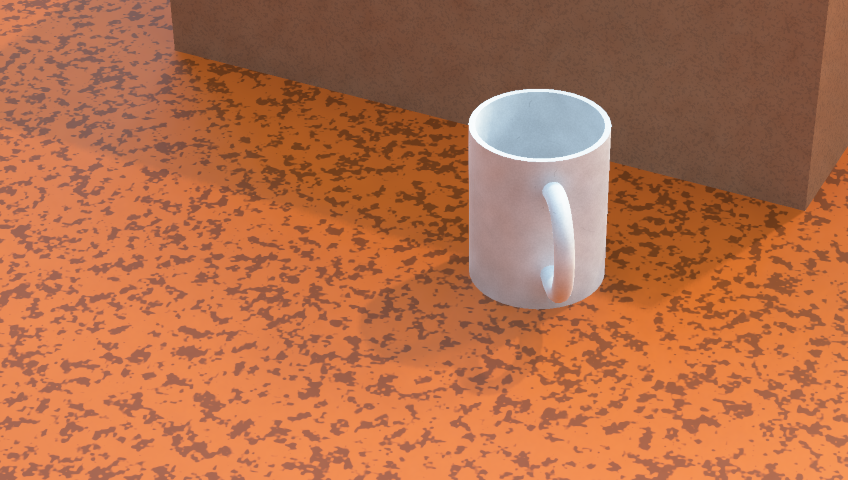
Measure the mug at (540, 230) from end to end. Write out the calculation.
Actual span ≈ 10.9 cm
Edge pixels: (540, 89), (540, 308)
Span in the image = 308 − 89 = 219 px
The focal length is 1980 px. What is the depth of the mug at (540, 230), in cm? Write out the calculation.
Depth = focal length × actual span ÷ span in the image = 1980 × 10.9 ÷ 219 = 98.5 cm
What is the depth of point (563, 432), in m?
0.905
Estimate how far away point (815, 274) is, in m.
1.005
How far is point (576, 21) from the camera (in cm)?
106.0
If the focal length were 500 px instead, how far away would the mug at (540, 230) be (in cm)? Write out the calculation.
Depth = focal length × actual span ÷ span in the image = 500 × 10.9 ÷ 219 = 24.9 cm
